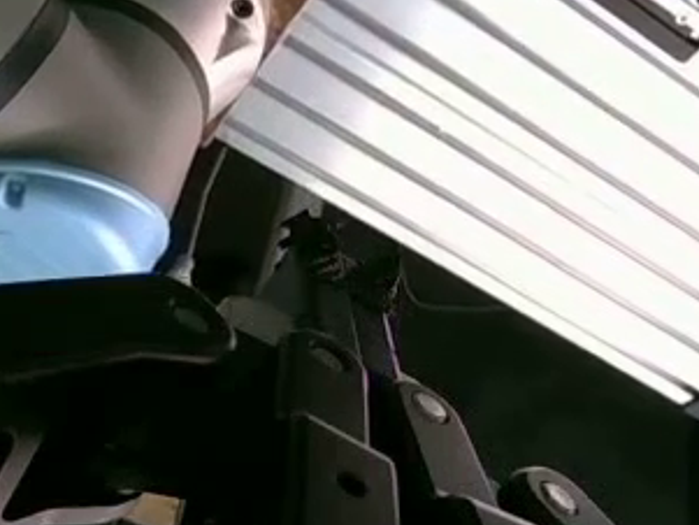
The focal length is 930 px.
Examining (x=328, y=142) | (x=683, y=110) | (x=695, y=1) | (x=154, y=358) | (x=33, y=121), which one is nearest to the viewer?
(x=154, y=358)

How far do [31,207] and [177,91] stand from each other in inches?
4.63

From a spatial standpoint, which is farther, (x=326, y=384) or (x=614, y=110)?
(x=614, y=110)

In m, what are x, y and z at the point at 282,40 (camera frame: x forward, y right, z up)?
(0.585, -0.043, 0.137)

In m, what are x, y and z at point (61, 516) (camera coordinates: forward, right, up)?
(0.098, -0.032, -0.028)

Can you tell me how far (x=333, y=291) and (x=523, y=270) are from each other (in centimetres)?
57.7

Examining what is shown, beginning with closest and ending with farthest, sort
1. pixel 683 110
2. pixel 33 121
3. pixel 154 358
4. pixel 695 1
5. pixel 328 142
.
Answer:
pixel 154 358, pixel 695 1, pixel 33 121, pixel 683 110, pixel 328 142

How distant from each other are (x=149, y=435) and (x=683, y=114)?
551 millimetres

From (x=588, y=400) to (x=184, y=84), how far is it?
1872mm

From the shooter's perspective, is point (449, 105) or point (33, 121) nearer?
point (33, 121)

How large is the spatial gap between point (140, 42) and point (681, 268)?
1.401 ft

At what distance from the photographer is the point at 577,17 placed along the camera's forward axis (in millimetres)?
558

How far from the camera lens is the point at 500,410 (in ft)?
7.37

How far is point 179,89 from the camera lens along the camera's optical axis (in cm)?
46.8

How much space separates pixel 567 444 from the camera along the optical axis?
90.83 inches

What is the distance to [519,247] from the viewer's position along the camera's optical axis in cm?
69.3

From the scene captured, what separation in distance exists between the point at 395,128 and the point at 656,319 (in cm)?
26.1

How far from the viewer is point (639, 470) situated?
234.5 cm

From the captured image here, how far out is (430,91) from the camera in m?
0.60

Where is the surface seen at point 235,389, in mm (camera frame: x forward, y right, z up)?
(112, -14, -16)

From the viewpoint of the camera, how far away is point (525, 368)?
2.13m

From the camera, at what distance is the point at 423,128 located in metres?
0.63

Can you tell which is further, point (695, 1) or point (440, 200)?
point (440, 200)
